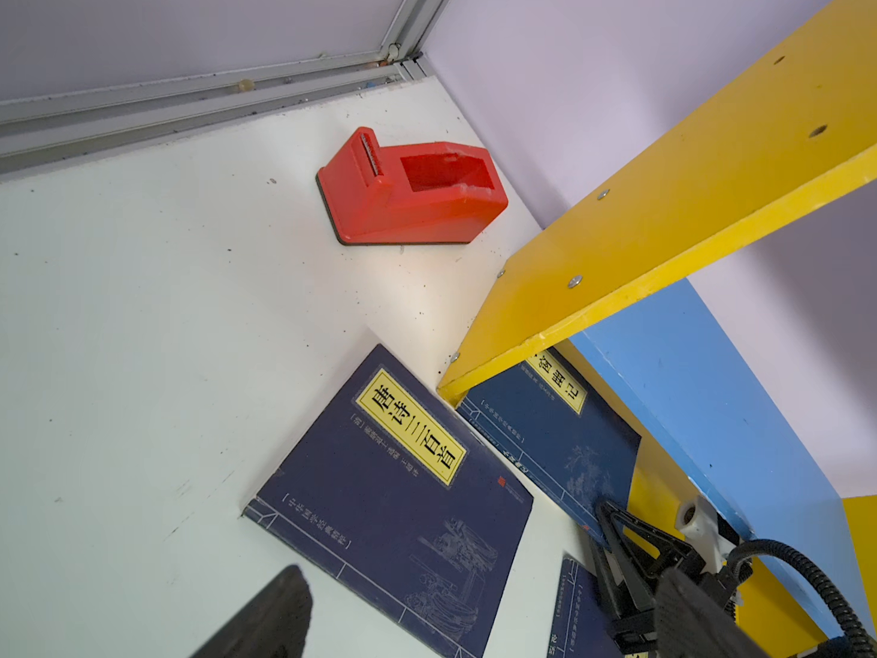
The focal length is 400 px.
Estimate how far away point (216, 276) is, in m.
0.265
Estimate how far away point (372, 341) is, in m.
0.325
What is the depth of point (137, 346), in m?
0.225
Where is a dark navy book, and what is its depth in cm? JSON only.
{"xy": [389, 498], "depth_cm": 28.5}
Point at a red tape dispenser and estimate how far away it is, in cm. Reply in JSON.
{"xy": [401, 193], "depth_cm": 31.7}
